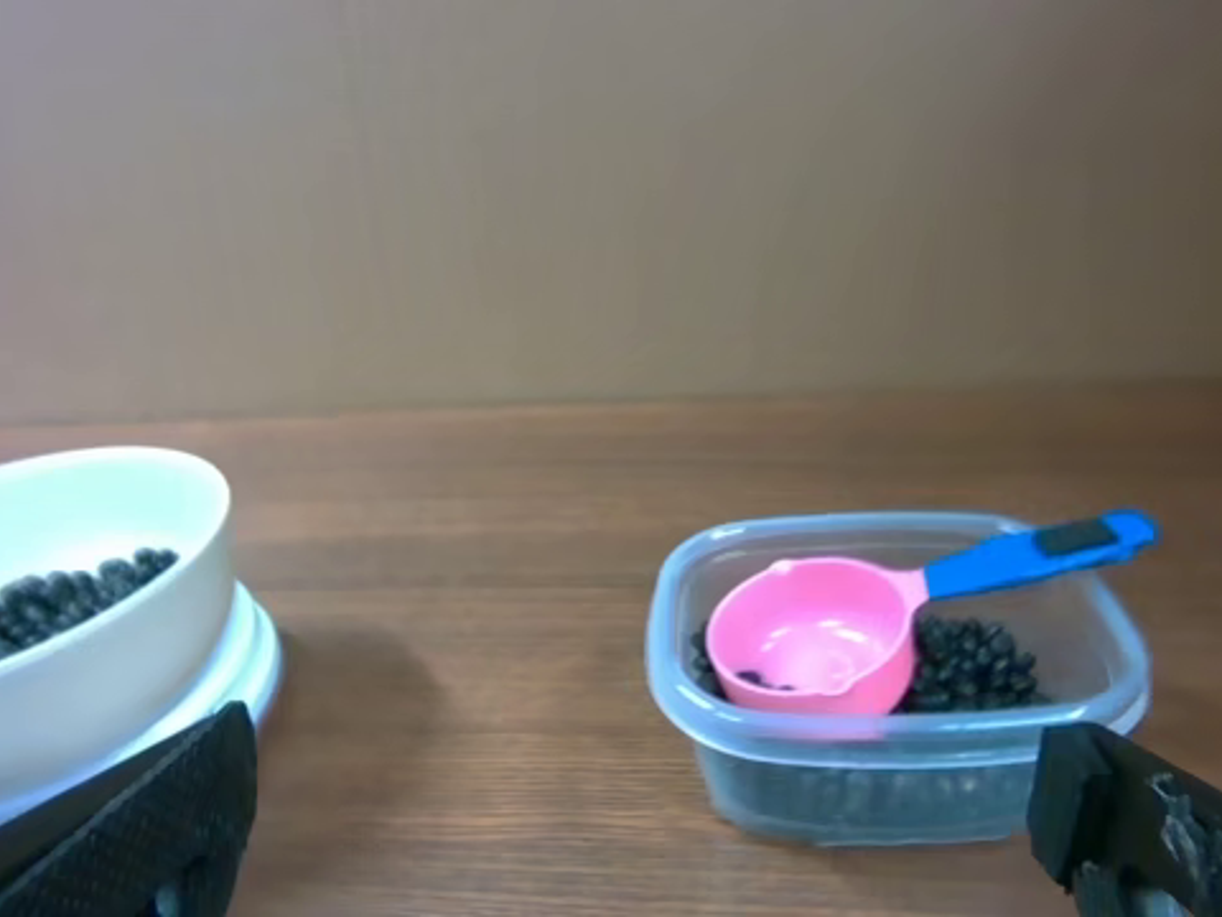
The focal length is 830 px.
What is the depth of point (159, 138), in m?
0.560
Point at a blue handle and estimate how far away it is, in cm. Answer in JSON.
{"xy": [1017, 559], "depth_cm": 29.0}
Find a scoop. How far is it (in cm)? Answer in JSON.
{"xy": [808, 638], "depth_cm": 31.8}
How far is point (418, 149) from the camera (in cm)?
55.9
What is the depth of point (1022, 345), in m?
0.610
